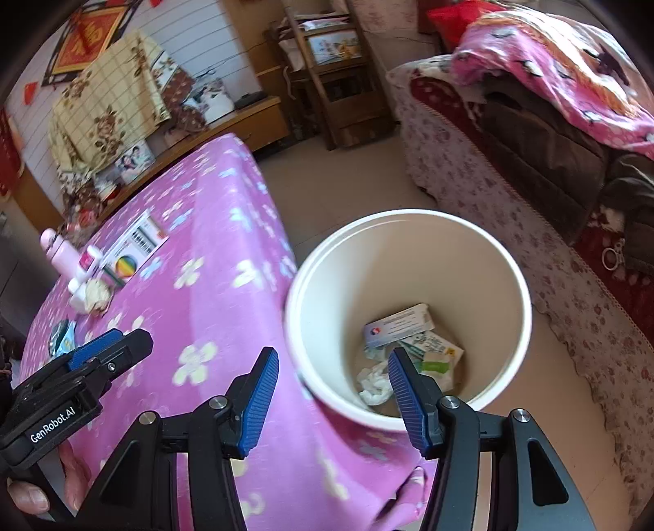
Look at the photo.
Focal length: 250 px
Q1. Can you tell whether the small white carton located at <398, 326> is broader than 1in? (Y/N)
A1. Y

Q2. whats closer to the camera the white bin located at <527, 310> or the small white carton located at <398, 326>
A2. The white bin

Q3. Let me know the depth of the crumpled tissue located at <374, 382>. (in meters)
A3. Roughly 0.414m

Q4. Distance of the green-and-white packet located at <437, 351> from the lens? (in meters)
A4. Roughly 0.405m

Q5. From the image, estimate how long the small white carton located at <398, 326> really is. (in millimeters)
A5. Roughly 128mm

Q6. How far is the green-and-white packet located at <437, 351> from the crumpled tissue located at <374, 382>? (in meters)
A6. Roughly 0.123m

